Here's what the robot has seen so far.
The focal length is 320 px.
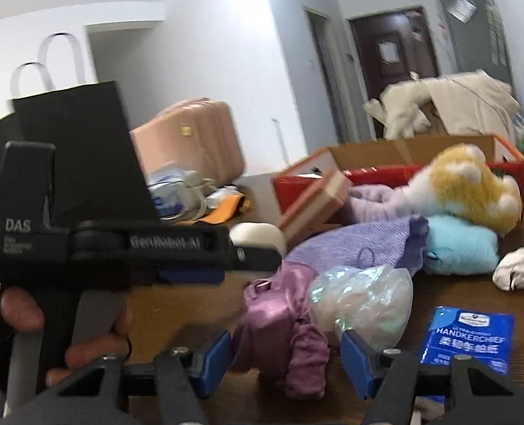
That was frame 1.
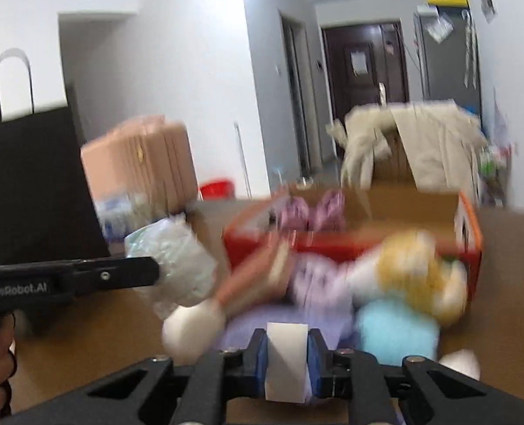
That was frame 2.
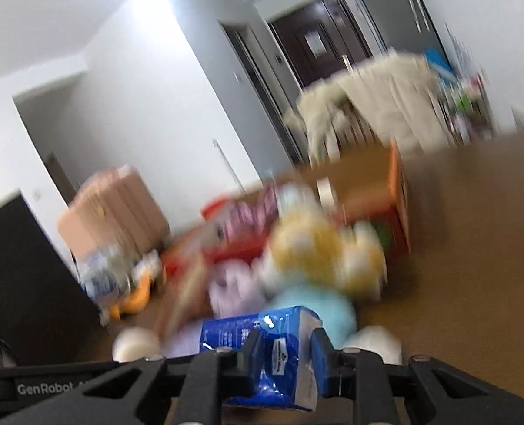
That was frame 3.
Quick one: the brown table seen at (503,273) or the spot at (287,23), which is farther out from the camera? the spot at (287,23)
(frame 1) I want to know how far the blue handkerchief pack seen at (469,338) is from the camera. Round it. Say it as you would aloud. six inches
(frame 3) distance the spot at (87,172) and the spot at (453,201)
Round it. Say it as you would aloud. one hundred seventy-five inches
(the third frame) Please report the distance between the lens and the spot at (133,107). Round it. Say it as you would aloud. one hundred twenty-five inches
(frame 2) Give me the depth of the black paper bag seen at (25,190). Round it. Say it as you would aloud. sixteen inches
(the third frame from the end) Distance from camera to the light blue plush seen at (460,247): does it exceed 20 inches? nope
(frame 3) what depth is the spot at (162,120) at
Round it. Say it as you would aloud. one hundred twenty-three inches
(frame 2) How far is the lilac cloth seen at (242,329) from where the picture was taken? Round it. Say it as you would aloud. twelve inches
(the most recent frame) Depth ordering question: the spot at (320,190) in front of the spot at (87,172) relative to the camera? yep
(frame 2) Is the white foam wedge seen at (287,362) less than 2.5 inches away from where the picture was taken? nope
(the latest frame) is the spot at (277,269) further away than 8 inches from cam yep
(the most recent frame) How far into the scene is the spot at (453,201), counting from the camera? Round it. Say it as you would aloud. fourteen inches
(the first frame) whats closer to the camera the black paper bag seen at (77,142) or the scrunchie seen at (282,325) the scrunchie
